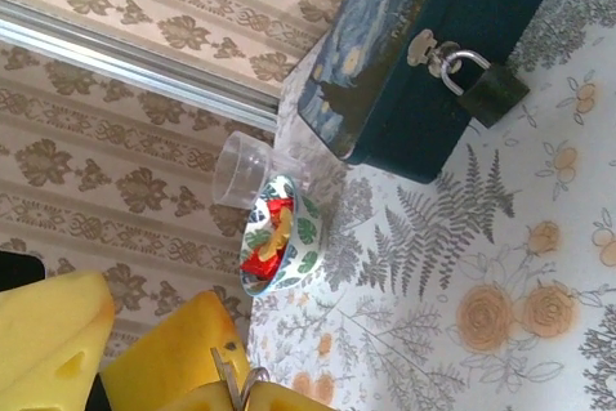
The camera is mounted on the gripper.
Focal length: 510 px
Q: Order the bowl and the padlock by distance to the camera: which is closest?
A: The padlock
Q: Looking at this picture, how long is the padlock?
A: 51 millimetres
